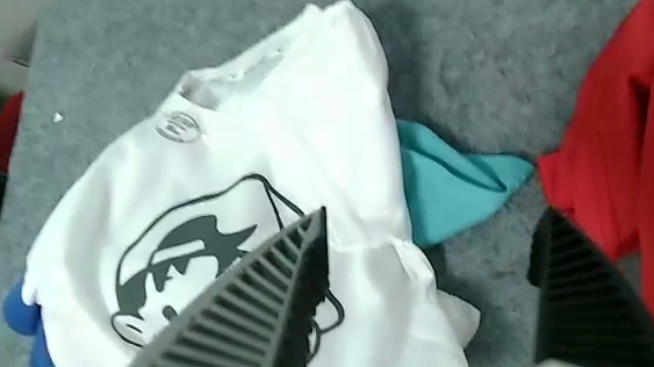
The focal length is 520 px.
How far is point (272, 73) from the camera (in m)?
0.33
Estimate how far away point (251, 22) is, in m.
0.41
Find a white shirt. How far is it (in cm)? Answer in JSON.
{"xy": [257, 210], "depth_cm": 29.8}
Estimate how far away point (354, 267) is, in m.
0.28
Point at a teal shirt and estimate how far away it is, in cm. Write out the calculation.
Location: (447, 192)
Edges: (434, 245), (464, 152)
Size in pixels = √((464 - 434)² + (245 - 152)²) = 98 px
Actual size ≈ 5.7 cm
Depth = focal length · actual size / size in pixels = 520 · 5.7 / 98 = 30.2 cm
